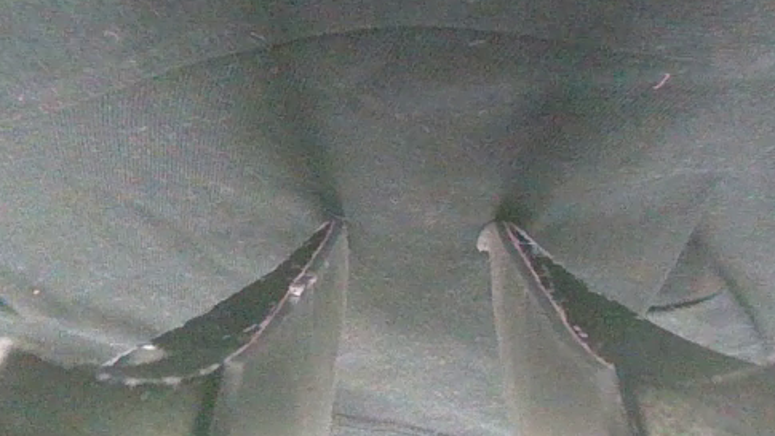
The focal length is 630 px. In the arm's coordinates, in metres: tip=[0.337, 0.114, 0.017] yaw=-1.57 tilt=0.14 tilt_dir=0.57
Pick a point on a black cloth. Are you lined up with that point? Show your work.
Black cloth: pixel (611, 11)
Going straight down, the gripper lands at: (414, 224)
Gap right in the picture ≈ 0.035 m
Gap up in the picture ≈ 0.059 m
Picture right, in the arm's axes = (cos(yaw), sin(yaw)) = (cos(-1.57), sin(-1.57)) = (0.001, -1.000)
Picture up, in the arm's axes = (-sin(yaw), cos(yaw)) = (1.000, 0.001)
Move = gap right * picture right + gap up * picture up = 0.035 * (0.001, -1.000) + 0.059 * (1.000, 0.001) = (0.059, -0.035) m
Target = tip + move = (0.337, 0.114) + (0.059, -0.035) = (0.396, 0.079) m
Length of the move = sqrt(0.059^2 + (-0.035)^2) = 0.069 m
Lined up (within 0.02 m)? 0.069 >= 0.02, so no
